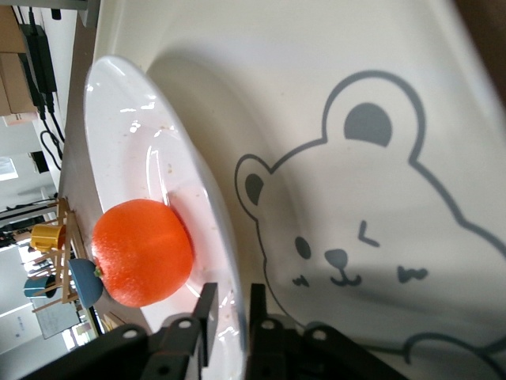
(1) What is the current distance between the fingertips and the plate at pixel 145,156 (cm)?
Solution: Approx. 13.5 cm
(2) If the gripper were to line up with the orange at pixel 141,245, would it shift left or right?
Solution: Left
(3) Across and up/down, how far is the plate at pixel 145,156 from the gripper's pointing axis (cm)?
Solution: 7.3 cm to the left; 7.8 cm up
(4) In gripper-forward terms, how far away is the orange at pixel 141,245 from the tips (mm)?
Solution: Approx. 32 mm
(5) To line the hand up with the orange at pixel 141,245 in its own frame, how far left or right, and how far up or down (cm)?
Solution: 6.1 cm to the left; 2.2 cm up
